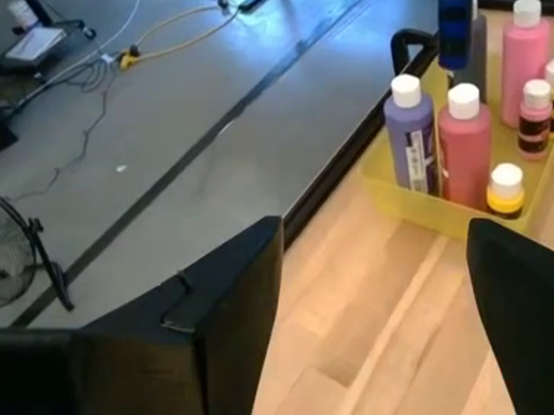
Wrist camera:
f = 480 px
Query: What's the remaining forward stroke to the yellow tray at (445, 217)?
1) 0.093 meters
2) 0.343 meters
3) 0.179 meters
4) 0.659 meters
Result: 2
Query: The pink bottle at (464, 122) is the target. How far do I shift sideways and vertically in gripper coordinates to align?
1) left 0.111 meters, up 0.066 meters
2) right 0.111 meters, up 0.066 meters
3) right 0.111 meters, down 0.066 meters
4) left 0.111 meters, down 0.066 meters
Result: 3
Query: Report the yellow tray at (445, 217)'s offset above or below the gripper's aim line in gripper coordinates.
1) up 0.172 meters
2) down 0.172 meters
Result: 2
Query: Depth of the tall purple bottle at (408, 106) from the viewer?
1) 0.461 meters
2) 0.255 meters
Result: 1
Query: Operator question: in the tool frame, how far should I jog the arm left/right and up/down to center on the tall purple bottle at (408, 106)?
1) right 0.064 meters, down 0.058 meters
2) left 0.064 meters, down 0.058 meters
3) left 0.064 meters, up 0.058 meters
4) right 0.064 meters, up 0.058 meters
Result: 1
